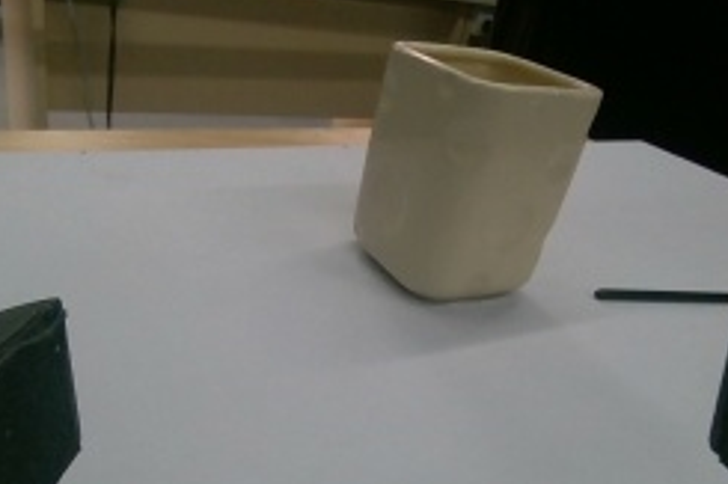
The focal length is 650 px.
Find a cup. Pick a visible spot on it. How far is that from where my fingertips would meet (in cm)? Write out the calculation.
Where the fingertips would meet: at (384, 326), depth ≈ 11.2 cm
Cup: at (482, 114), depth ≈ 26.8 cm
Forward = object depth - fingertip depth = 26.8 - 11.2 = 15.6 cm
Right of the fingertips ≈ 5.5 cm
Down from the fingertips ≈ -8.5 cm
Straight-line distance = sqrt(forward^2 + right^2 + down^2) = sqrt(15.6^2 + 5.5^2 + (-8.5)^2) = 18.6 cm
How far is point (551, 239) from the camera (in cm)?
43.1
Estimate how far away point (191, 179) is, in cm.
40.6
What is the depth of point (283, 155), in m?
0.473
